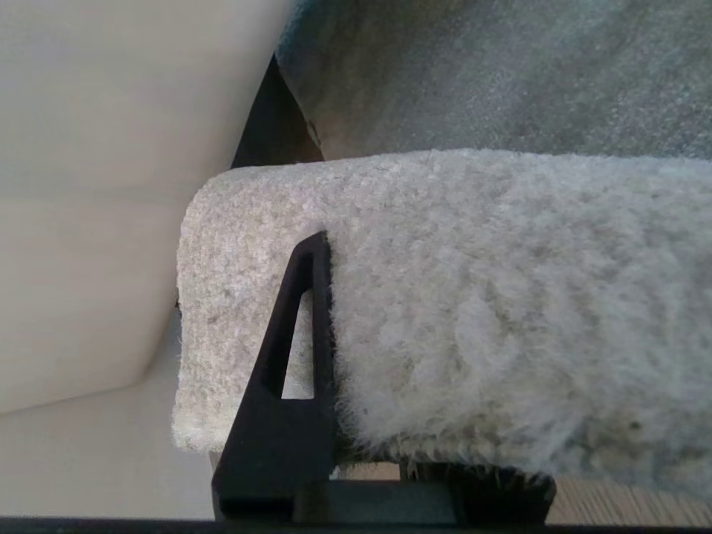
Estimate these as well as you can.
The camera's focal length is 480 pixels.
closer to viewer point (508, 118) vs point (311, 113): Point (508, 118).
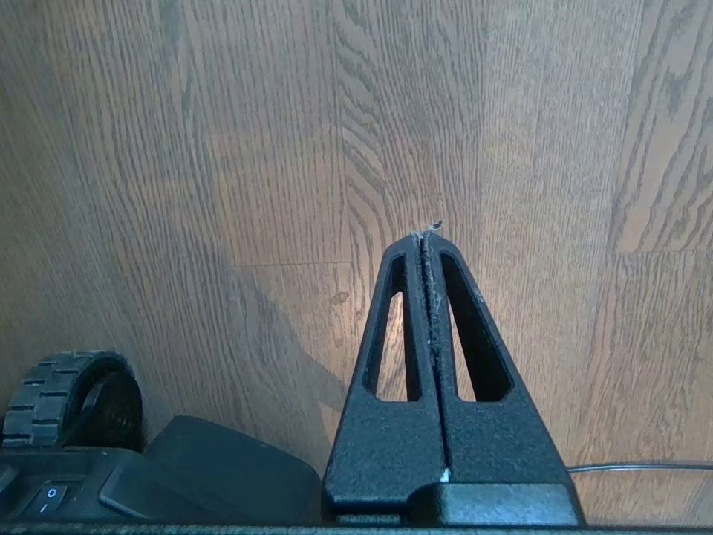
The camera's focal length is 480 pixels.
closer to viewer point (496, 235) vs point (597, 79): Point (597, 79).
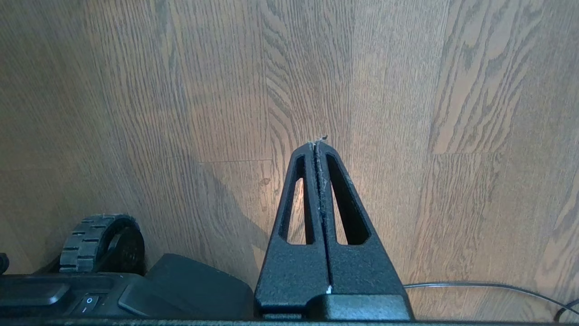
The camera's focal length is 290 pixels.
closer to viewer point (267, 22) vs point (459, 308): Point (267, 22).
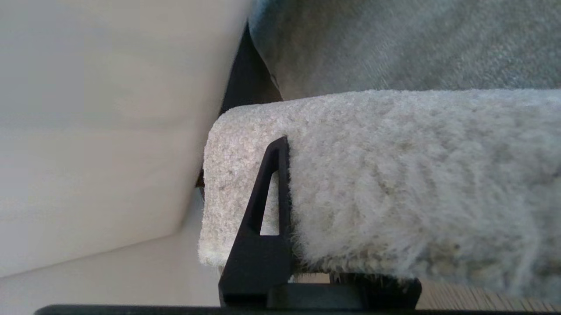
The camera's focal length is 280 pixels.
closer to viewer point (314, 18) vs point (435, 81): Point (435, 81).
